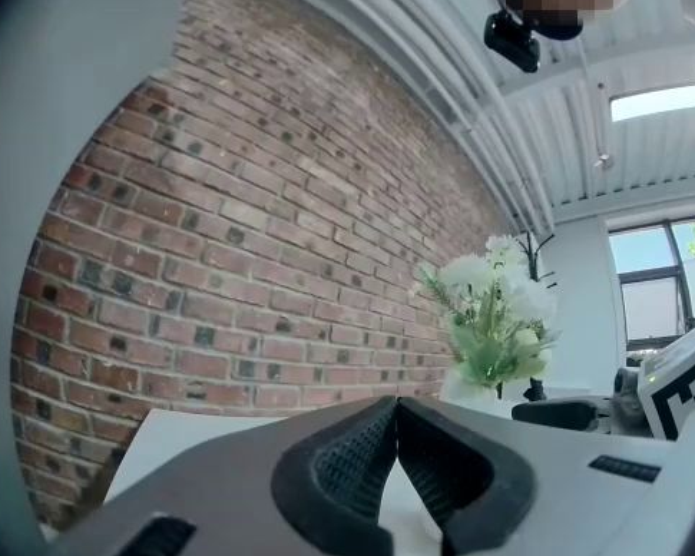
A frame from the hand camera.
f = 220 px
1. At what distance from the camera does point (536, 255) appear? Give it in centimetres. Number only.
103.0
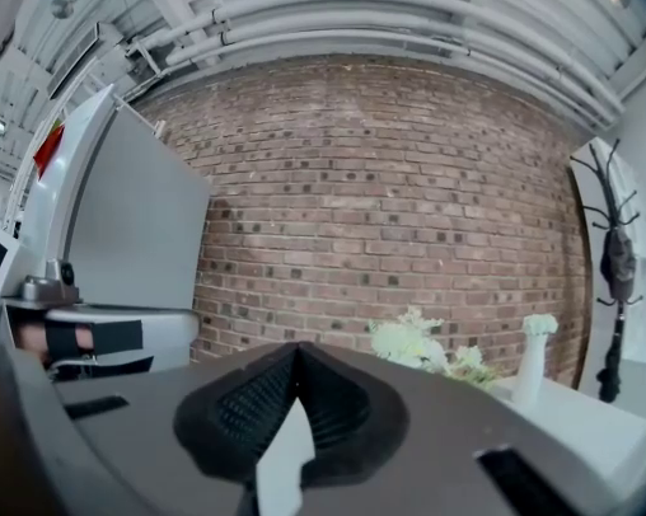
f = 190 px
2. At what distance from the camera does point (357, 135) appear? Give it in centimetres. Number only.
77.6
